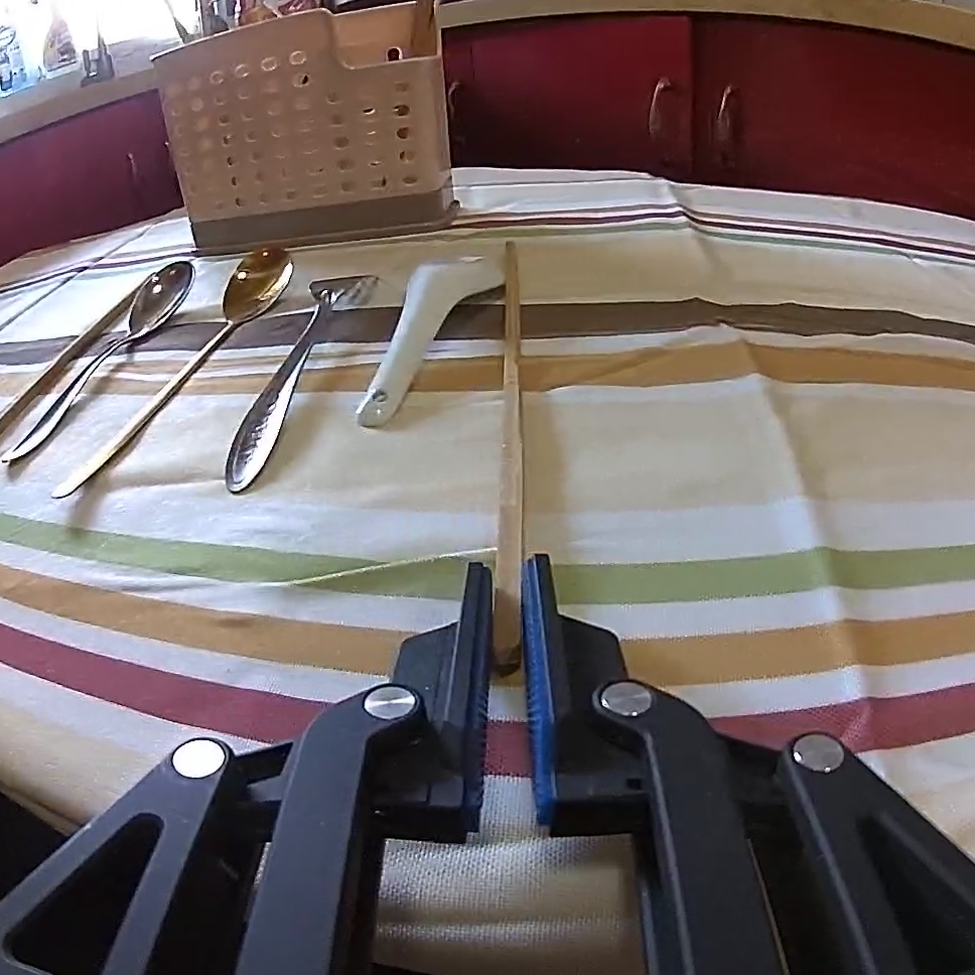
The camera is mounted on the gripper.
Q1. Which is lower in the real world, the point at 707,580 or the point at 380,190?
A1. point at 707,580

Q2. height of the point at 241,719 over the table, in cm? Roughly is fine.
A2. 0

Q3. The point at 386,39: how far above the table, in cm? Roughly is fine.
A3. 12

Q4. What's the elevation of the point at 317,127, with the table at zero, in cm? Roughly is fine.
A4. 7

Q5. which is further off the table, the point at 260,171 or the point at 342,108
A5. point at 342,108

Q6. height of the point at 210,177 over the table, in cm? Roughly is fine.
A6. 5

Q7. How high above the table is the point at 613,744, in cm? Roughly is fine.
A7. 3

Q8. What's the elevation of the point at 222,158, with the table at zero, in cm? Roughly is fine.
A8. 6

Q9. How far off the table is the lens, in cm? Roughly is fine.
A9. 11

